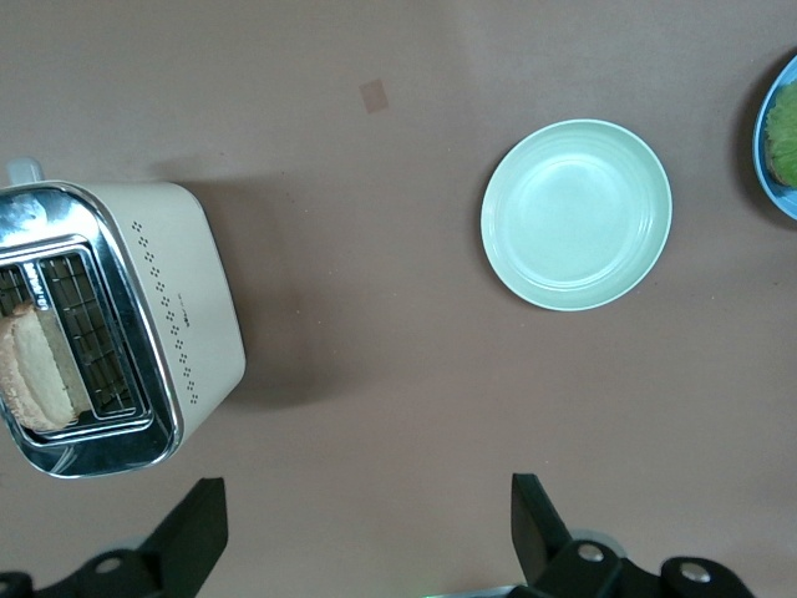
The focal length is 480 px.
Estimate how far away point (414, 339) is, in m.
0.568
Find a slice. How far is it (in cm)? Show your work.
Position in the image: (42, 386)
Edge pixels: (12, 314), (58, 428)
Size in the image = √((58 - 12)² + (428 - 314)²) = 123 px
Physical size ≈ 9.6 cm
Distance = focal length × physical size / size in the image = 480 × 9.6 / 123 = 37.5 cm
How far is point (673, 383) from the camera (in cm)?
56.8
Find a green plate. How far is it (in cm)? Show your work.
Position in the image: (577, 211)
Edge pixels: (506, 284), (646, 144)
Size in the image = √((646 - 506)² + (284 - 144)²) = 198 px
Physical size ≈ 19.9 cm
Distance = focal length × physical size / size in the image = 480 × 19.9 / 198 = 48.2 cm
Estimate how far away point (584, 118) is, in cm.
50.2
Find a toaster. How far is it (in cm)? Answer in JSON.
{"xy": [120, 258], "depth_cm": 37.3}
